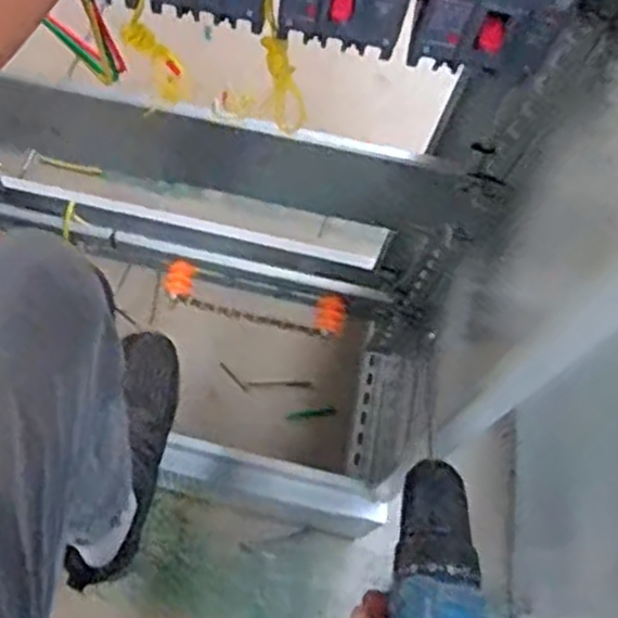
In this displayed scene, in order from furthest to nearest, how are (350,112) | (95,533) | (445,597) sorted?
1. (350,112)
2. (95,533)
3. (445,597)

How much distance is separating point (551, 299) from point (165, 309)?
22.30 inches

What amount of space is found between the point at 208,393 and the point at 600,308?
22.76 inches

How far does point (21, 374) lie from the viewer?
1.729ft

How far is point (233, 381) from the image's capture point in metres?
1.274

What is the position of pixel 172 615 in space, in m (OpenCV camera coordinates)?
(-0.188, 0.405, 1.181)

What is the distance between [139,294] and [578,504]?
66.5cm

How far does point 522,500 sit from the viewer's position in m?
1.190

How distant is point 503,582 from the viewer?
1240 millimetres

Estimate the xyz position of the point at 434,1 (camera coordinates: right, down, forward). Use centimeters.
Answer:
(7.0, -17.2, 44.4)

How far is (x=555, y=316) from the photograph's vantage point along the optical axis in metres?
1.057

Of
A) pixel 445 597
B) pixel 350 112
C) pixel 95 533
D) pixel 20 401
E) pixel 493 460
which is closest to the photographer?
pixel 445 597

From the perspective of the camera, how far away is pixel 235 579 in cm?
119.0

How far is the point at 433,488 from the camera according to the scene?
1.669ft

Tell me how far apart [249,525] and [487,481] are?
33.0 cm

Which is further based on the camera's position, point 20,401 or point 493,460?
point 493,460

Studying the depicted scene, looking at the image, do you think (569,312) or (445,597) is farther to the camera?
(569,312)

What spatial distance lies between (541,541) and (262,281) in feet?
1.630

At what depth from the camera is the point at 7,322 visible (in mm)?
528

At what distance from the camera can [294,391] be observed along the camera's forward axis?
1259 mm

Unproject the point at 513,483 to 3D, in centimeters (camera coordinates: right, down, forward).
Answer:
(27.4, 22.8, 120.5)

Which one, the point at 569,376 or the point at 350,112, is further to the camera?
the point at 350,112

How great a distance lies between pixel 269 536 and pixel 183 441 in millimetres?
254
